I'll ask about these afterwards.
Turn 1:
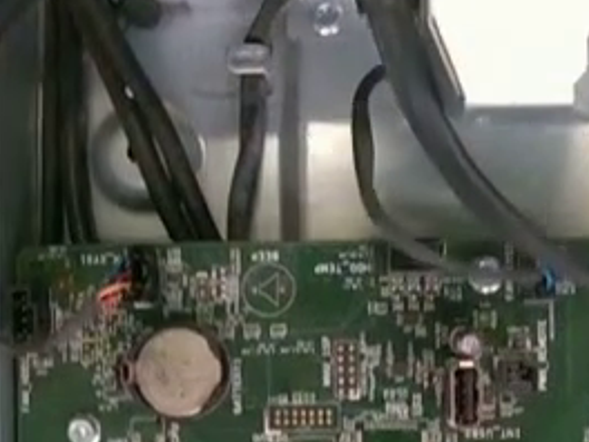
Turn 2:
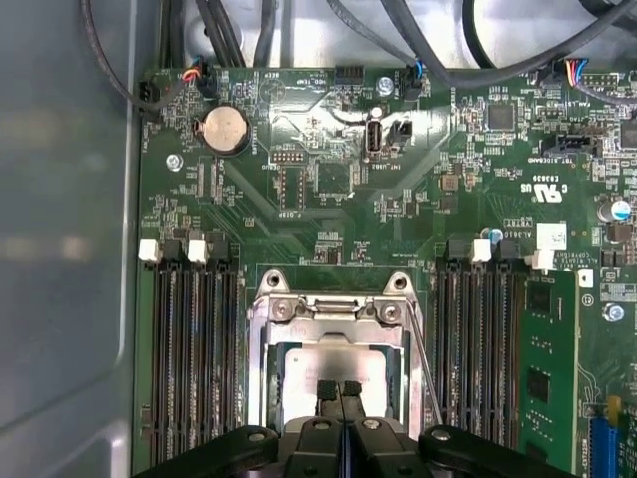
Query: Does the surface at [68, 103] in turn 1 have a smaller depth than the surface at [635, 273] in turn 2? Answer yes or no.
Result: No
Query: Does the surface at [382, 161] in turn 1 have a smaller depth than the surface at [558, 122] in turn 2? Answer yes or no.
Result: No
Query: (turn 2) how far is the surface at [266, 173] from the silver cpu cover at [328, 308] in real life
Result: 0.066 meters
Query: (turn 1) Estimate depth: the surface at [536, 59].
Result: 0.125 meters
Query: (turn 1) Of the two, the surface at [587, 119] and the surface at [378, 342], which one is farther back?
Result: The surface at [378, 342]
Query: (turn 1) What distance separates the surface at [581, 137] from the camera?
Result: 0.218 meters
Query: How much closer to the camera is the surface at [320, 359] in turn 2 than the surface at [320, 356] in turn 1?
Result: 0.038 meters
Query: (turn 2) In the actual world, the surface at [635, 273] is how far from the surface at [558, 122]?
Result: 0.074 meters
